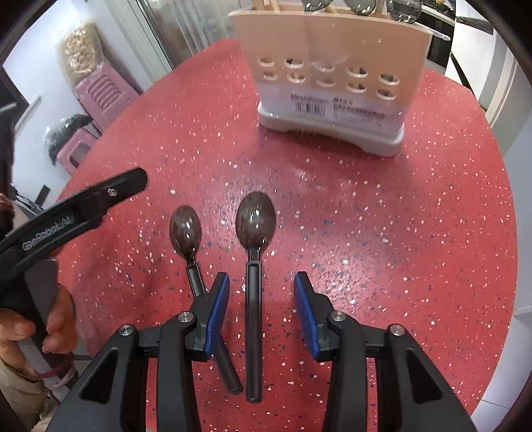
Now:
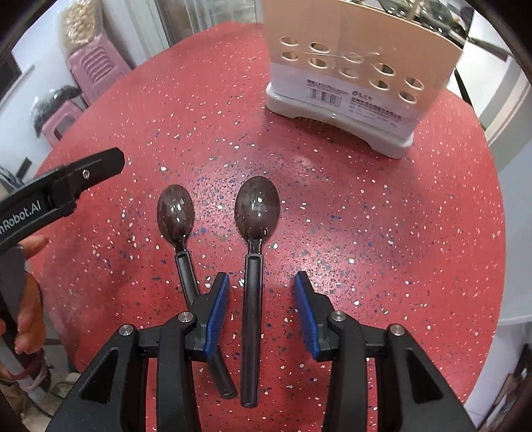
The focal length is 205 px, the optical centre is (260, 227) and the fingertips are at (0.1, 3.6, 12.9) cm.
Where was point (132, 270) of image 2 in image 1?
[150, 283]
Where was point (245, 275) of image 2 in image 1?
[246, 281]
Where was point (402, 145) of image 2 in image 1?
[392, 142]
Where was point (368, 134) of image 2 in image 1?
[356, 137]
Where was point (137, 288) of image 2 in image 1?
[155, 298]
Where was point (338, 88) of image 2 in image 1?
[319, 97]
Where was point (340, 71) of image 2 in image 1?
[318, 81]
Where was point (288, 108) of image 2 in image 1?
[279, 123]
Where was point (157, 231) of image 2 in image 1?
[170, 247]
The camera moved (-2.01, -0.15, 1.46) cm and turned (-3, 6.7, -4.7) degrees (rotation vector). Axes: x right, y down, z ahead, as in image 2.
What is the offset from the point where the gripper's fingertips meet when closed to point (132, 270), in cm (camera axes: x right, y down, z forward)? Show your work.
In image 1: (150, 283)
Lens distortion: too large to triangulate
Depth ≈ 13.9 cm
Right of the camera ≈ -10.3 cm
Down from the camera ≈ 3.5 cm
From the fingertips = (right, down, depth) - fingertips = (-10.3, 3.5, 13.9) - (0.1, 3.6, 12.9) = (-10.4, -0.1, 1.0) cm
If I closed now, would that point be between the fingertips? no
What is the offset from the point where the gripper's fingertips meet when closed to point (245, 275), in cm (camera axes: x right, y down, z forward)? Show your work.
In image 1: (246, 281)
Lens distortion: small
With the camera's turn undone = (246, 281) rotated by (3, -6.7, 4.7) degrees = (218, 268)
Parallax in x = 218 - 245 = -27 px
Pixels from centre = 218 - 260 = -42 px
Depth = (focal length * move right - pixels from centre * move ahead) / parallax = (205 * (-2.01) - (-42) * 1.46) / (-27) = (-412.05 - (-61.32)) / (-27) = -350.73 / (-27) = 13.0 cm
Right of the camera ≈ -1.0 cm
Down from the camera ≈ 3.2 cm
From the fingertips = (right, down, depth) - fingertips = (-1.0, 3.2, 13.0) - (0.1, 3.6, 12.9) = (-1.1, -0.4, 0.1) cm
If I closed now, would that point be between the fingertips? yes
